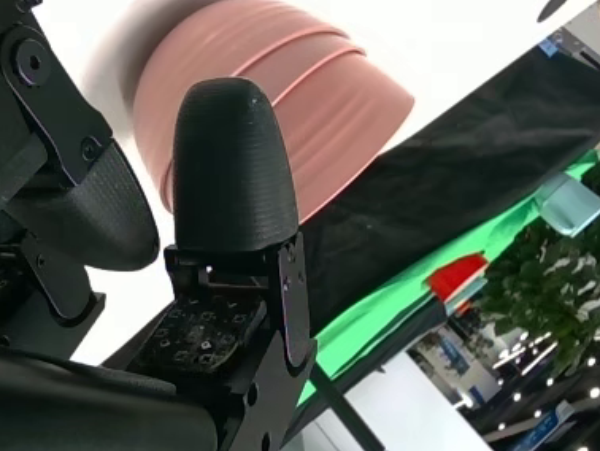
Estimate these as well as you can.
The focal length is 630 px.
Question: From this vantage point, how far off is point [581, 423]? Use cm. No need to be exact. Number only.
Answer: 435

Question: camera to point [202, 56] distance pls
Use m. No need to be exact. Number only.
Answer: 0.27

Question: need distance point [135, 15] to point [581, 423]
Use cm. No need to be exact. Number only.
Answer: 475

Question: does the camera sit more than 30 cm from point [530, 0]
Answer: yes

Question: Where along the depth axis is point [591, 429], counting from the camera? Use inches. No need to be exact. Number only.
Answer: 170

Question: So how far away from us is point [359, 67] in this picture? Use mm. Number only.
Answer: 292

